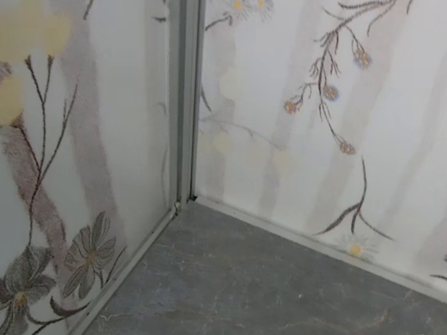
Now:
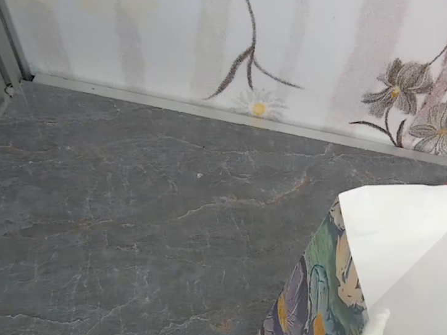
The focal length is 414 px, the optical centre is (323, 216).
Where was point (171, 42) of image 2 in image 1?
[299, 190]
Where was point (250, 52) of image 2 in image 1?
[358, 207]
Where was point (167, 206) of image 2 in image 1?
[271, 316]
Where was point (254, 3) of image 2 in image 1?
[369, 174]
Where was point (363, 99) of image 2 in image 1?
[445, 258]
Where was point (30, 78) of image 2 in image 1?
[193, 198]
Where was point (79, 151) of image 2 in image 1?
[216, 259]
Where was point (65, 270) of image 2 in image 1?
out of view
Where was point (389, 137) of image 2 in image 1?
out of view
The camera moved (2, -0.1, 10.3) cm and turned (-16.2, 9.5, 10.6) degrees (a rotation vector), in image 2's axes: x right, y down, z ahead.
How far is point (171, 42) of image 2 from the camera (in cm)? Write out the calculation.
Same point in image 1: (299, 190)
Lens distortion: small, but non-square pixels can throw off triangulation
Estimated depth ~ 50.9 cm
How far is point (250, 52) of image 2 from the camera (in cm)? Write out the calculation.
Same point in image 1: (358, 207)
Lens distortion: small, but non-square pixels can throw off triangulation
Estimated depth ~ 52.4 cm
